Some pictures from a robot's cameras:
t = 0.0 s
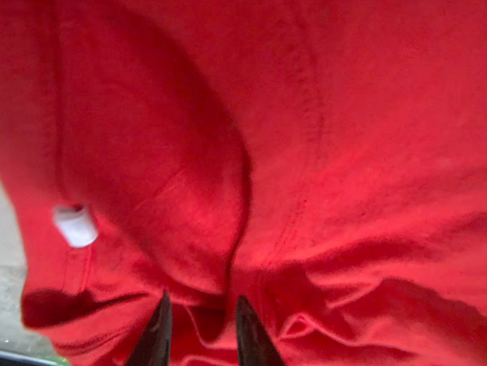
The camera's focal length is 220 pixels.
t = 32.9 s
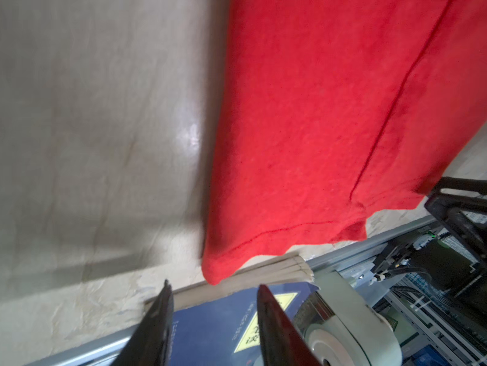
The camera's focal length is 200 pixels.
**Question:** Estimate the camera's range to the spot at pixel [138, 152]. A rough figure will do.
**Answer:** 64 mm

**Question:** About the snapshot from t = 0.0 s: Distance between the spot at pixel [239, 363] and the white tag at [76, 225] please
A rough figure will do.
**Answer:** 82 mm

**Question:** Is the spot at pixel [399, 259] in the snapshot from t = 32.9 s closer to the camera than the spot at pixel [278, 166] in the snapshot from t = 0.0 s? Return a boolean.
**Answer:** false

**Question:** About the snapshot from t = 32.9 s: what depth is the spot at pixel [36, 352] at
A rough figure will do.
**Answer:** 90 mm

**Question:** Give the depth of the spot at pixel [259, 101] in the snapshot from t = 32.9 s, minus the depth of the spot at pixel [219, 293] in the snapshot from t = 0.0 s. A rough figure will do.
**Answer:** -54 mm

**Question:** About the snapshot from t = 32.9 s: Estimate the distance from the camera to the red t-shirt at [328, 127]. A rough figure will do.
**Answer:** 96 mm

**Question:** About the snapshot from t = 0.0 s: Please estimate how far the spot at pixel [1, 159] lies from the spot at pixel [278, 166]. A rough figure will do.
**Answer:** 105 mm

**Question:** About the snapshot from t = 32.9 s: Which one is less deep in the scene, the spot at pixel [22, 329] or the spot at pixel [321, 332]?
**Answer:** the spot at pixel [22, 329]

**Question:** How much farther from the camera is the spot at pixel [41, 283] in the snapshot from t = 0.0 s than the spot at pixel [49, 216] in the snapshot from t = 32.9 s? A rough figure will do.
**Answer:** 44 mm

